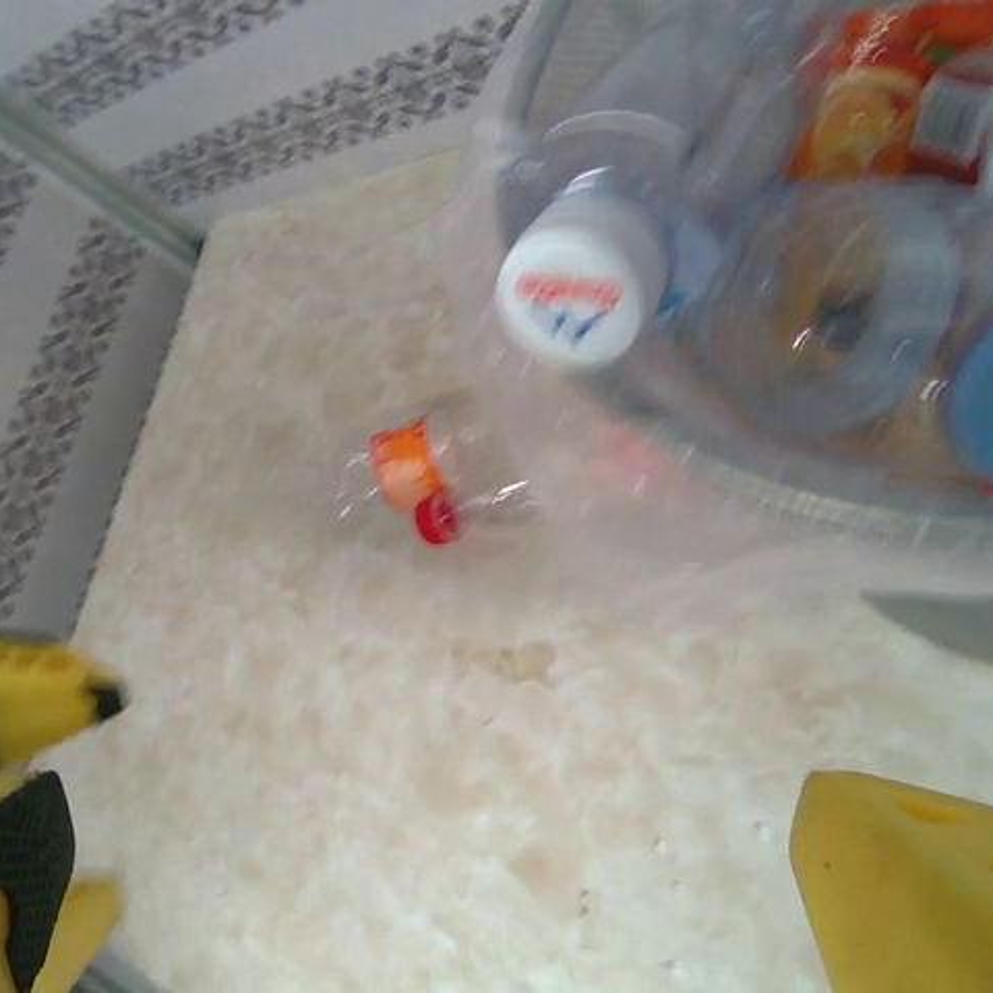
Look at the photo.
Q: If an editor dragged the two together until they overlapped, respecting occlusion by depth, which of the white cap @ (584, 278) or the orange label @ (853, 94) would get covered?
A: the orange label
Q: Suppose a leash fixed at the camera lets a toy go as far as the white cap @ (584, 278) at most. Could the toy get to the orange label @ (853, 94)?
A: no
Q: Is the orange label @ (853, 94)'s pixel column index in the image lower than the white cap @ (584, 278)'s?
A: no
Q: Someone directly in front of the camera, looking back at it, wants to face the orange label @ (853, 94). Should they turn left or right?
A: left
